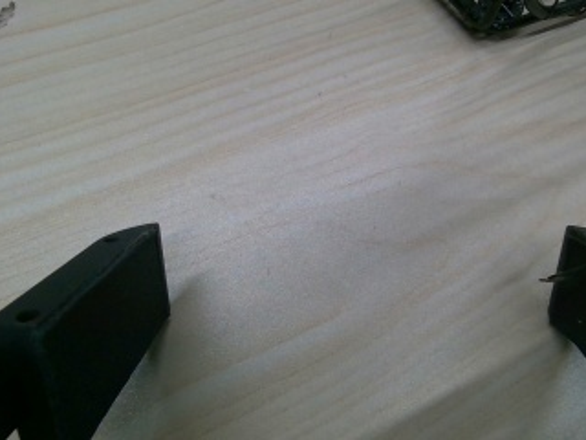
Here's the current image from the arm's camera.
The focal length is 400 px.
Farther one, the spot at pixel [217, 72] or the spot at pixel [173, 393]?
the spot at pixel [217, 72]
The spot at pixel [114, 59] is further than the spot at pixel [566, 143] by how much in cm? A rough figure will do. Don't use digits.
three centimetres
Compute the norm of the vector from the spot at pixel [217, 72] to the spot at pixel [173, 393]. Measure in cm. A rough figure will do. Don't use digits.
ten centimetres
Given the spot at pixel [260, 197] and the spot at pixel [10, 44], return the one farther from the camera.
the spot at pixel [10, 44]
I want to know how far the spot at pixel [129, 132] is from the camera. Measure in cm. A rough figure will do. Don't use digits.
thirteen centimetres
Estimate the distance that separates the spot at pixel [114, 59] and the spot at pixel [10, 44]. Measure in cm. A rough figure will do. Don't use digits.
four centimetres
